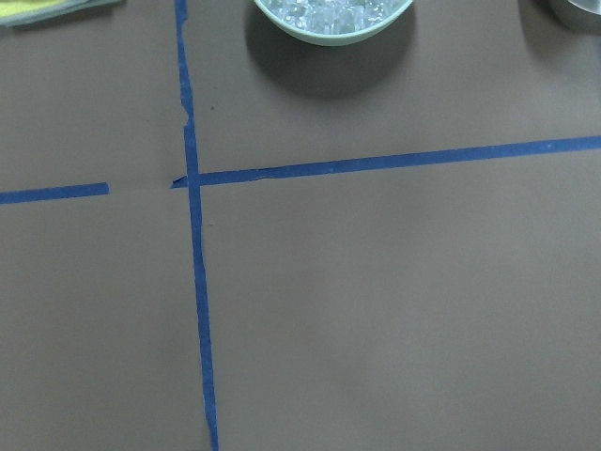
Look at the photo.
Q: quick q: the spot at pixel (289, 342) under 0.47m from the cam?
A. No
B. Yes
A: B.
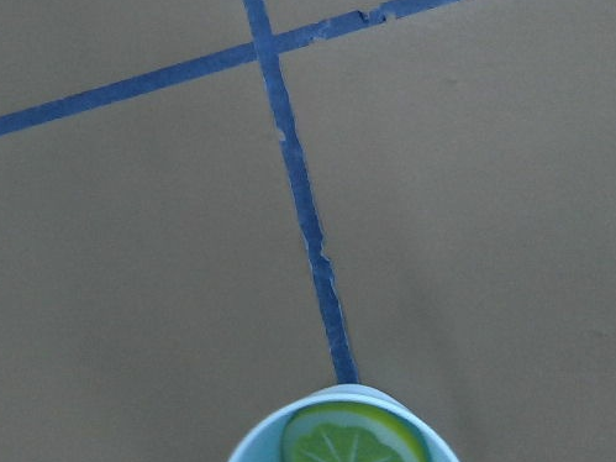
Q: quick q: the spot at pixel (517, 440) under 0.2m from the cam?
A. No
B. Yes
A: A.
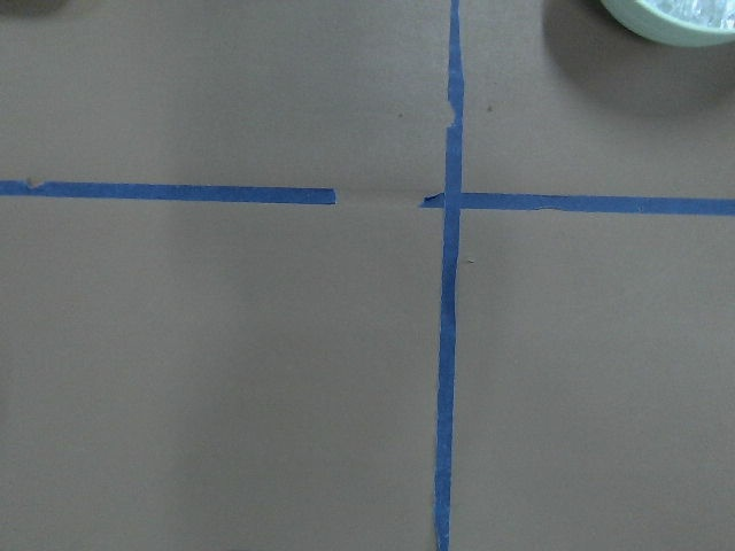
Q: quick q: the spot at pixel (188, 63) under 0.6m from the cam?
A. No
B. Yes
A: B.
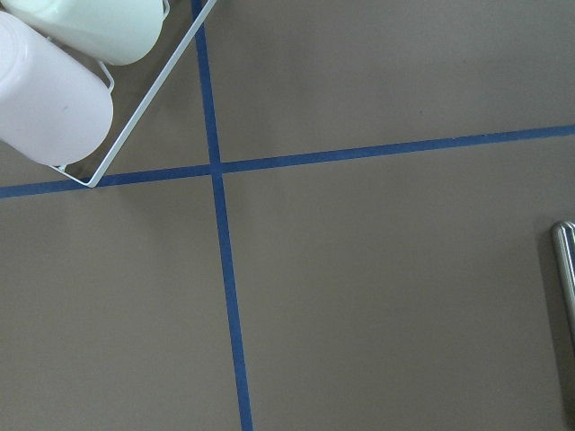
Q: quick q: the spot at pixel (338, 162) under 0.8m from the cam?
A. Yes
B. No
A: A.
